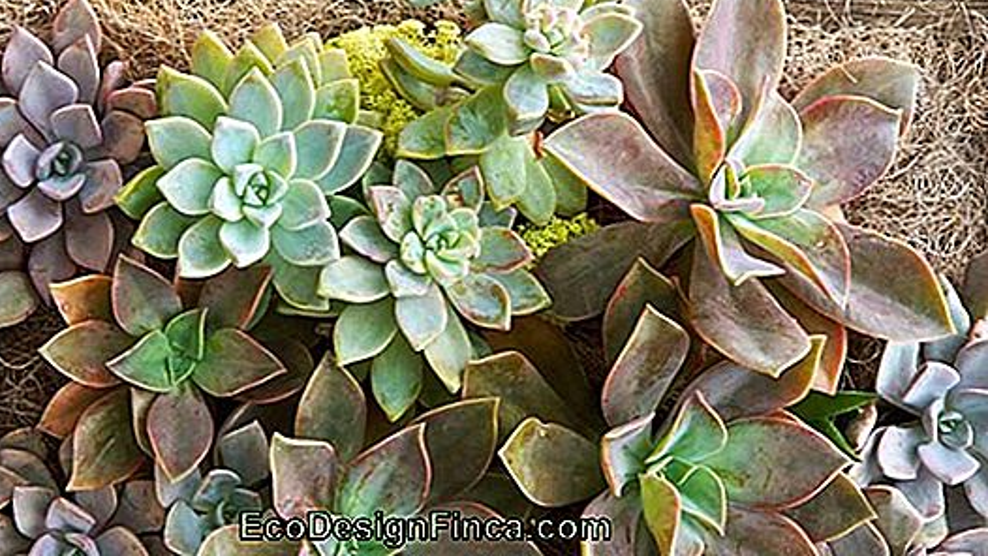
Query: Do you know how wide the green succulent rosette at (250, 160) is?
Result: About 93 mm.
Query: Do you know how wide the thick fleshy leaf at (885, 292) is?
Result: About 34 mm.
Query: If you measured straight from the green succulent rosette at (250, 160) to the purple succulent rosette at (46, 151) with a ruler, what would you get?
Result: About 89 mm apart.
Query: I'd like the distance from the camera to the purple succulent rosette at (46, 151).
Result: I'd estimate 800 mm.
